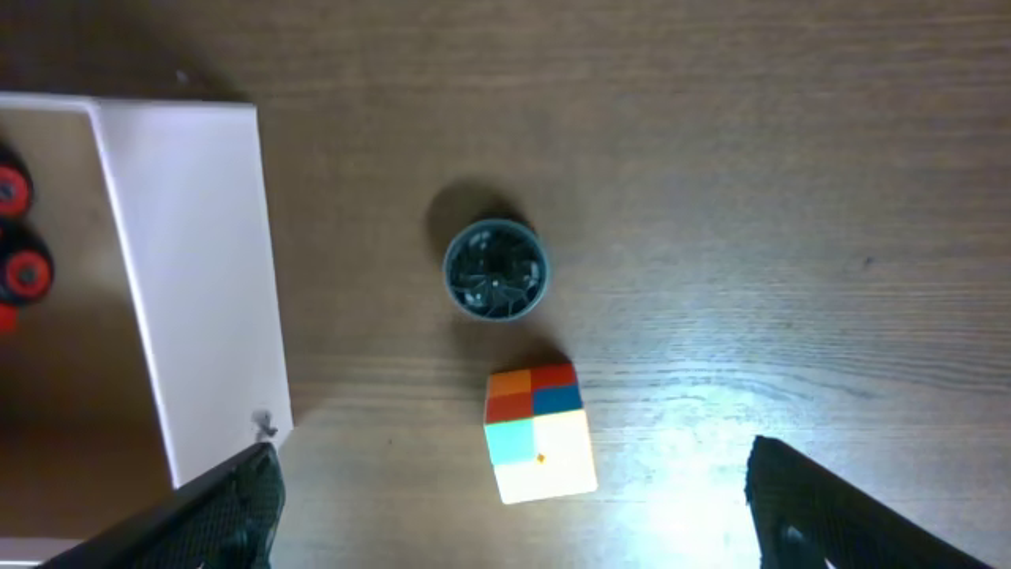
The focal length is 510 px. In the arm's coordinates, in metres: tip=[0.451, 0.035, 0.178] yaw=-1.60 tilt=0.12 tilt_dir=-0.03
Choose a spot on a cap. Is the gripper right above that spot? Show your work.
Cap: pixel (496, 272)
Spot straight below the gripper: (502, 253)
Gap right in the image ≈ -0.003 m
Gap up in the image ≈ -0.009 m
Image right, in the arm's axes = (cos(yaw), sin(yaw)) = (cos(-1.60), sin(-1.60)) = (-0.029, -1.000)
Image up, in the arm's axes = (-sin(yaw), cos(yaw)) = (1.000, -0.029)
Move = gap right · image right + gap up · image up = -0.003 · (-0.029, -1.000) + (-0.009) · (1.000, -0.029) = (-0.009, 0.003) m
New position = tip + move = (0.451, 0.035) + (-0.009, 0.003) = (0.442, 0.038) m
Length of the move = √((-0.009)² + 0.003²) = 0.009 m
Lined up (within 0.02 m)? 0.009 < 0.02, so yes
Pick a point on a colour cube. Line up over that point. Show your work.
Colour cube: pixel (539, 430)
Spot straight below the gripper: (502, 253)
Gap right in the image ≈ 0.018 m
Gap up in the image ≈ -0.083 m
Image right, in the arm's axes = (cos(yaw), sin(yaw)) = (cos(-1.60), sin(-1.60)) = (-0.029, -1.000)
Image up, in the arm's axes = (-sin(yaw), cos(yaw)) = (1.000, -0.029)
Move = gap right · image right + gap up · image up = 0.018 · (-0.029, -1.000) + (-0.083) · (1.000, -0.029) = (-0.084, -0.016) m
New position = tip + move = (0.451, 0.035) + (-0.084, -0.016) = (0.367, 0.019) m
Length of the move = √((-0.084)² + (-0.016)²) = 0.086 m
Lined up to begin with (within 0.02 m)? 0.086 ≥ 0.02, so no
